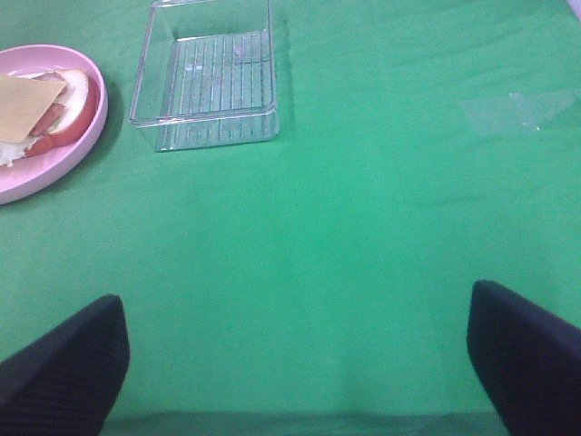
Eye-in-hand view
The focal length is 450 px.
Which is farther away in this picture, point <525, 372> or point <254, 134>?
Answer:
Point <254, 134>.
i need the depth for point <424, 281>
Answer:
Approximately 34.4 cm.
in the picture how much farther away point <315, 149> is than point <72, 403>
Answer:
Approximately 33.0 cm.
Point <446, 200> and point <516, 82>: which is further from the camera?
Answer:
Point <516, 82>.
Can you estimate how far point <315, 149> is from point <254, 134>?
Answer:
Approximately 6.0 cm.
